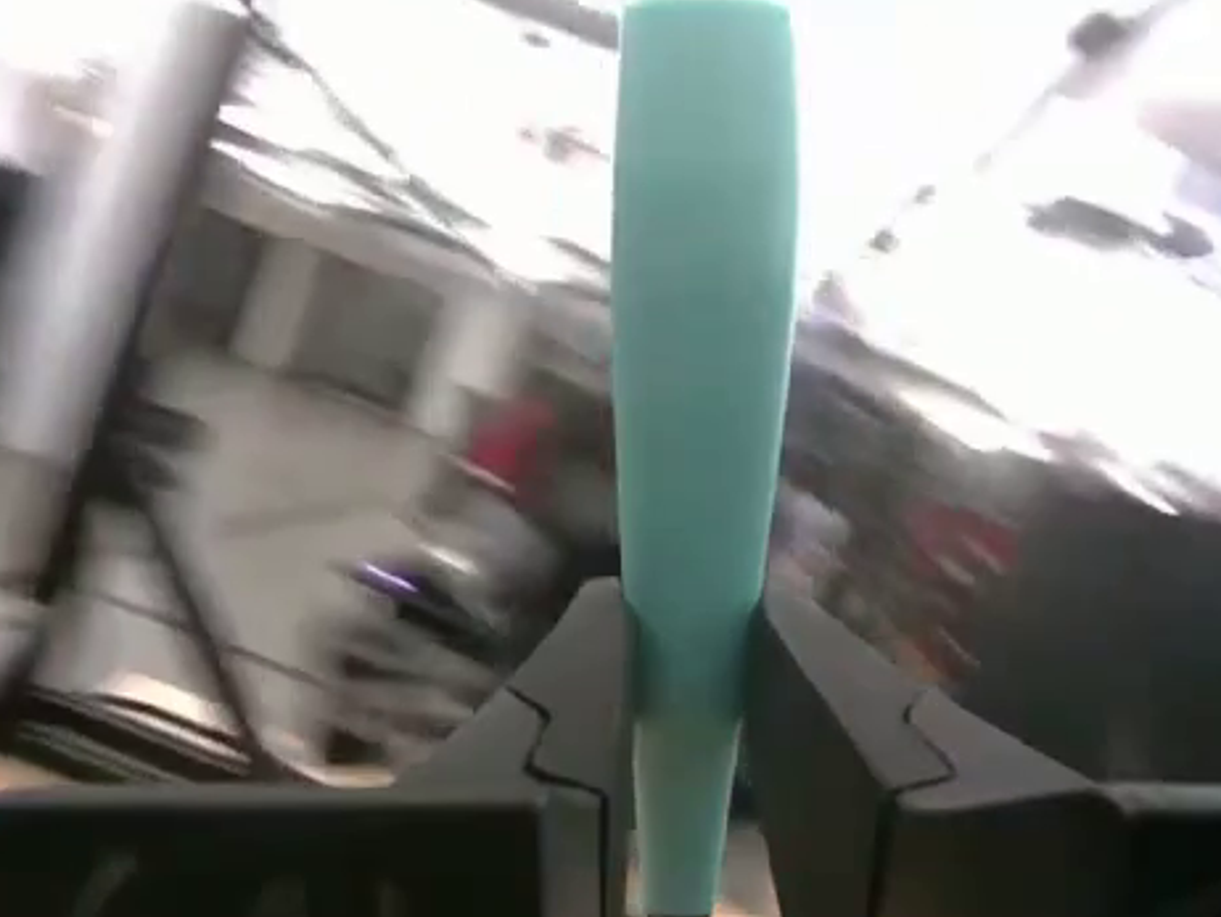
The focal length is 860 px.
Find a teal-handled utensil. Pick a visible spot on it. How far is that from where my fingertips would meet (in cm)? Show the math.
Where the fingertips would meet: at (686, 611), depth ≈ 10.9 cm
Teal-handled utensil: at (701, 302), depth ≈ 7.9 cm
Ahead = object depth − fingertip depth = 7.9 − 10.9 = -3.0 cm
Right of the fingertips ≈ -0.1 cm
Down from the fingertips ≈ -3.3 cm
Distance = √(ahead² + right² + down²) = √((-3.0)² + (-0.1)² + (-3.3)²) = 4.5 cm
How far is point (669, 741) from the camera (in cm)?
10.0
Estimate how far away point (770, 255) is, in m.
0.079
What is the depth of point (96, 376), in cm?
58.0
